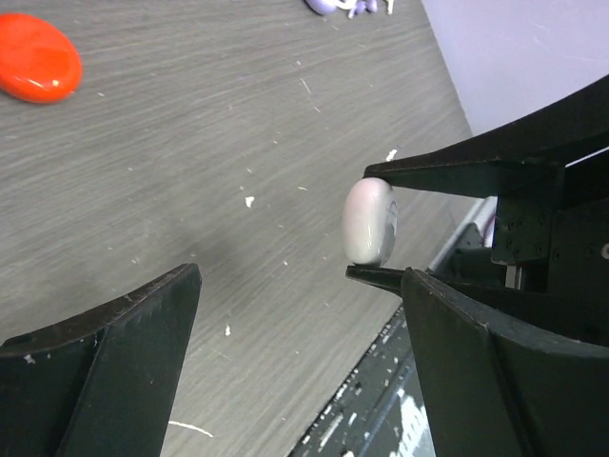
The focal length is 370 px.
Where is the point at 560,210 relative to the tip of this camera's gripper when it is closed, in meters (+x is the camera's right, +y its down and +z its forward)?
(0.111, -0.025, 0.007)

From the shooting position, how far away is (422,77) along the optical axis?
57.7 centimetres

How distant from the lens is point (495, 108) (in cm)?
68.1

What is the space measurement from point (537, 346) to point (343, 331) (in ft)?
0.984

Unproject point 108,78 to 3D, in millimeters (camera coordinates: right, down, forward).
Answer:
(-134, -104, 253)

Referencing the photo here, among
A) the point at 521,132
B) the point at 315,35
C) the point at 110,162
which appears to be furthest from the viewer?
the point at 315,35

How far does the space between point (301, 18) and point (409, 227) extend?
0.275 metres

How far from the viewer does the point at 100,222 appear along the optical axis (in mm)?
234

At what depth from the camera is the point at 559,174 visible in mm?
162

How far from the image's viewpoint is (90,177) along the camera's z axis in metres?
0.235

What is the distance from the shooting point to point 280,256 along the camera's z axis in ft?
1.072

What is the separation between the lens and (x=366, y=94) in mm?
462

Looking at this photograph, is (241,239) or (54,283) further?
(241,239)

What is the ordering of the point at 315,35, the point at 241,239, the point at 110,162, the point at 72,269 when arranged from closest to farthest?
the point at 72,269, the point at 110,162, the point at 241,239, the point at 315,35

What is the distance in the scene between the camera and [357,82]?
0.452 meters

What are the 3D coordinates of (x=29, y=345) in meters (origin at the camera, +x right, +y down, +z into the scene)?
(-0.051, 0.021, 0.068)

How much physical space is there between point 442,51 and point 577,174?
2.033ft

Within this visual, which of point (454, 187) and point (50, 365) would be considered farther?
point (454, 187)

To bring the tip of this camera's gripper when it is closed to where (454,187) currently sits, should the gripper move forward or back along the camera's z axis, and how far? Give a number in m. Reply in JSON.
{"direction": "forward", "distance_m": 0.049}

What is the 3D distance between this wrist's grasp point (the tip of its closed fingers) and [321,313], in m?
0.207

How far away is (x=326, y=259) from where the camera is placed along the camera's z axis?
1.196 feet

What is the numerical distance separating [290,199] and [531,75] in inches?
21.19

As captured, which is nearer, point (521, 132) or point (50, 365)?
point (50, 365)

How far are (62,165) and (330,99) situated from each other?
0.911 feet

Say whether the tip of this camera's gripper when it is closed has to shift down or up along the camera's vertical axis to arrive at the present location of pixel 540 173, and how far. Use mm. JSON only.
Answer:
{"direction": "up", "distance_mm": 42}

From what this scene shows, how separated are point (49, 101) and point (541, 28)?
0.690 metres

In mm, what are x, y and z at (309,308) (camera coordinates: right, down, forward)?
(4, 72, 339)
